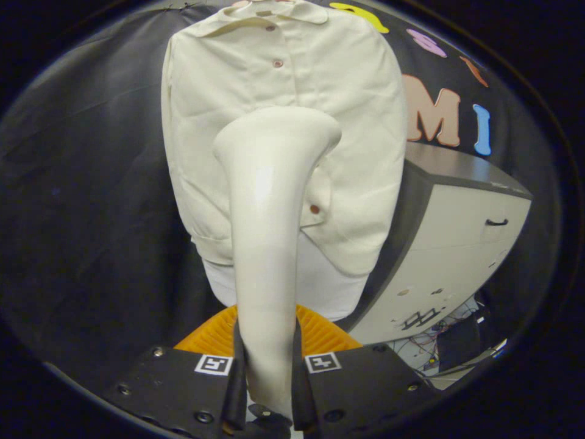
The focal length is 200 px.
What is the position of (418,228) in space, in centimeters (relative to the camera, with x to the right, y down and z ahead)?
(20.9, 1.4, 28.1)

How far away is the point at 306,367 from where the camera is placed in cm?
6.0

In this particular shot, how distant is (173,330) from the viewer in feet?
1.597

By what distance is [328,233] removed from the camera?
29.8cm

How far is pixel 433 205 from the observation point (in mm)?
254

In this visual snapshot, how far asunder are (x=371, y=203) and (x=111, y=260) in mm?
551

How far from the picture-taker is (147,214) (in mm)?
388

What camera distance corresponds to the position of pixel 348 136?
236 mm

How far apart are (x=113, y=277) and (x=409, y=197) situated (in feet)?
2.134

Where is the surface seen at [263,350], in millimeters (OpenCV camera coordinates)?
(-14, 82, 86)

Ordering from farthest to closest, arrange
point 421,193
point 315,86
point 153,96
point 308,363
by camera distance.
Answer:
point 153,96
point 421,193
point 315,86
point 308,363

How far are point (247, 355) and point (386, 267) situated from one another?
350 millimetres

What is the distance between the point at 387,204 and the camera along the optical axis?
270mm

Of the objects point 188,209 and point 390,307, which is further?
point 390,307

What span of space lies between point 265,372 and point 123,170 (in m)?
0.487

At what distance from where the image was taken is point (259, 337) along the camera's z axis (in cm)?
8.8

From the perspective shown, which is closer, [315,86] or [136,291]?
[315,86]
